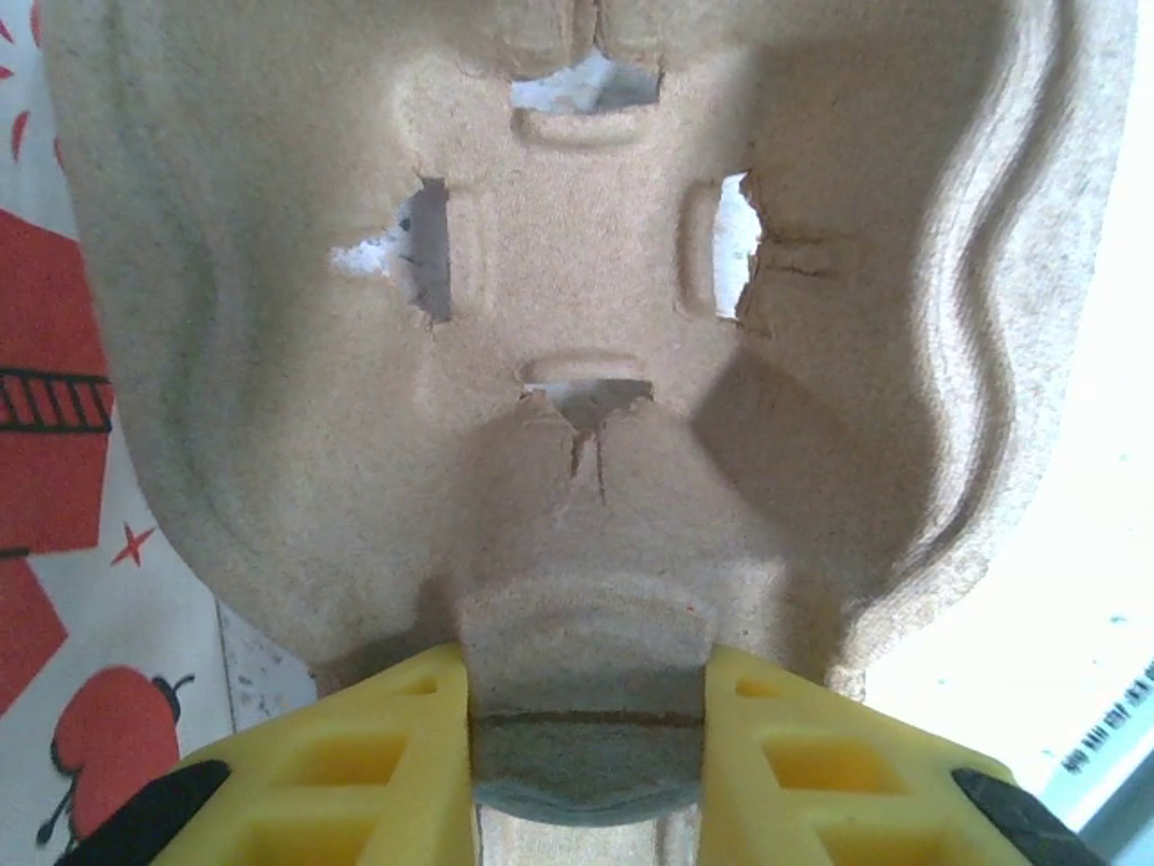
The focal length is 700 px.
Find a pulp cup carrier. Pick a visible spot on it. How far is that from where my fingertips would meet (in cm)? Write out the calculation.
Where the fingertips would meet: pixel (586, 690), depth ≈ 9.3 cm
Pulp cup carrier: pixel (577, 271), depth ≈ 10.7 cm
Forward = object depth - fingertip depth = 10.7 - 9.3 = 1.4 cm
Right of the fingertips ≈ -0.1 cm
Down from the fingertips ≈ -5.9 cm
Distance = sqrt(forward^2 + right^2 + down^2) = sqrt(1.4^2 + (-0.1)^2 + (-5.9)^2) = 6.1 cm
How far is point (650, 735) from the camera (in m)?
0.083
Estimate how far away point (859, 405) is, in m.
0.083
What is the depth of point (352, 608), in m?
0.088
